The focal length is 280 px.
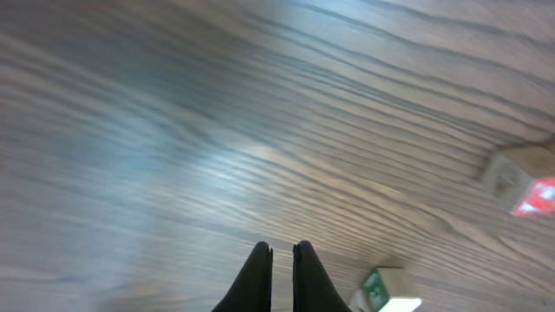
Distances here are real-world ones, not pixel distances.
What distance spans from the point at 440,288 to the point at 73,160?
1.107 feet

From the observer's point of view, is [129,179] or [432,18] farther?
[129,179]

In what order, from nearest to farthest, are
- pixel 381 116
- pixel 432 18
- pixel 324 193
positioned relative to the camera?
1. pixel 432 18
2. pixel 381 116
3. pixel 324 193

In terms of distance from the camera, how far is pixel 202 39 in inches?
4.59

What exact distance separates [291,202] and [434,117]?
0.318 ft

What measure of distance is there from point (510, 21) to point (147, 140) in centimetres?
18.1

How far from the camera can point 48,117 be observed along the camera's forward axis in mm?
128

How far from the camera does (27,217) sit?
16.1cm

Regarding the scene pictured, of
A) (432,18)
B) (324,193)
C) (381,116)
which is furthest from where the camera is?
(324,193)

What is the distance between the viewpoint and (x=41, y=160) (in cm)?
14.1

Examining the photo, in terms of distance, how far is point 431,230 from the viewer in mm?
221

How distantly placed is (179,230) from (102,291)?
95mm

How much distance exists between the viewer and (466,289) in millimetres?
298

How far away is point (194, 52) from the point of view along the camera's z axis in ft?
0.39

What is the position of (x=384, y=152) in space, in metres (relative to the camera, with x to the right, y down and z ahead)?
(0.063, -0.002, 0.167)

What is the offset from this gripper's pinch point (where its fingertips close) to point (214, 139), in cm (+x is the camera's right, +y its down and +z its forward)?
(-3.2, -4.2, 5.1)

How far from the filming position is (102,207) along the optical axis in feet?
0.54

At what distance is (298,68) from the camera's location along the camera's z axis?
129 millimetres

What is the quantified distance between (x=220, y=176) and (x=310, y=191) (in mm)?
57

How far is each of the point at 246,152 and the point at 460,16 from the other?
0.390 feet

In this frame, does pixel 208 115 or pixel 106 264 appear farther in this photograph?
pixel 106 264

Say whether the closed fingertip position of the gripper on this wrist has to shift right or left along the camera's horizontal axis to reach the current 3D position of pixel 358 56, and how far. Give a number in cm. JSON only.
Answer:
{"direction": "right", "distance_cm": 3.8}

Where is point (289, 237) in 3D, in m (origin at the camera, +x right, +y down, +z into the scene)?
(0.008, 0.058, 0.203)

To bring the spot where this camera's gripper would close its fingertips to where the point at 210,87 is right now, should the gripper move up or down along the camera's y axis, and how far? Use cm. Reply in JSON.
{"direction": "up", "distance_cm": 6.5}

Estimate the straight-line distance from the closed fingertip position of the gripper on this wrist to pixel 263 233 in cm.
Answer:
10.4

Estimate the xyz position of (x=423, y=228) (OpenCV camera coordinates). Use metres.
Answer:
(0.113, 0.056, 0.218)

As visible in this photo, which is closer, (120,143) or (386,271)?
(120,143)
